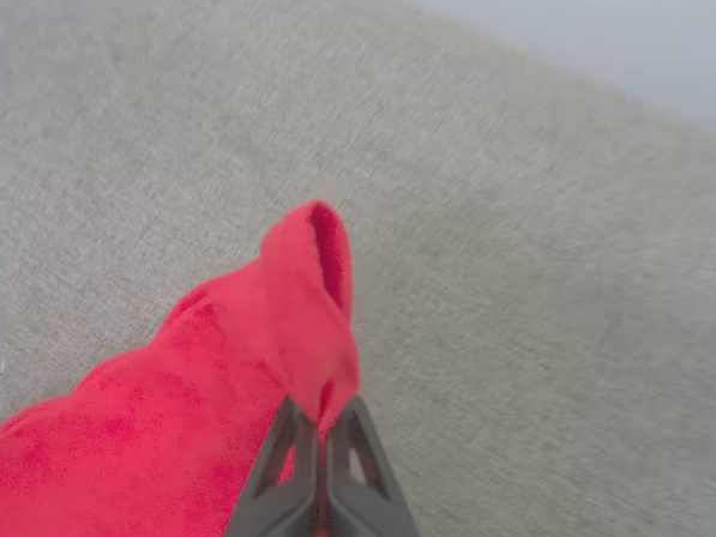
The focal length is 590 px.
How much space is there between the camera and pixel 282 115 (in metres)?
0.239

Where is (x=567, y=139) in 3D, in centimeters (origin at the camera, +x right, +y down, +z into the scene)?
(7.8, -4.8, 23.2)

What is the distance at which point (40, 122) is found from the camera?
0.245 m

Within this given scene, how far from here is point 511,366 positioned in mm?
199

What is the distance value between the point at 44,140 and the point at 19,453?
0.130 metres

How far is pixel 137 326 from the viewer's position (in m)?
0.209

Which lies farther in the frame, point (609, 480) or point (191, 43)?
point (191, 43)

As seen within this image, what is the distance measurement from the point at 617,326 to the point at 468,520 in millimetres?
81

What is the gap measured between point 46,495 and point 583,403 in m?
0.175

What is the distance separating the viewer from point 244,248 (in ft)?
0.711

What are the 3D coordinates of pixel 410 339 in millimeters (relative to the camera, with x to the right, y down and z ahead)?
(17, 25, 203)

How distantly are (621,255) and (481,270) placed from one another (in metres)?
0.049

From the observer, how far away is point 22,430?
18.4cm

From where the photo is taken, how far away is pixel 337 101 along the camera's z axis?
9.48 inches

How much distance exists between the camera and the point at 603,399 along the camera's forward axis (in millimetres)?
195

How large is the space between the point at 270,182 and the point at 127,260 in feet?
0.202

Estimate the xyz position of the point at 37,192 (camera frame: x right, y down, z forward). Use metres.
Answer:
(-0.130, -0.031, 0.233)

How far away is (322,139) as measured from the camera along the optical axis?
23.4cm
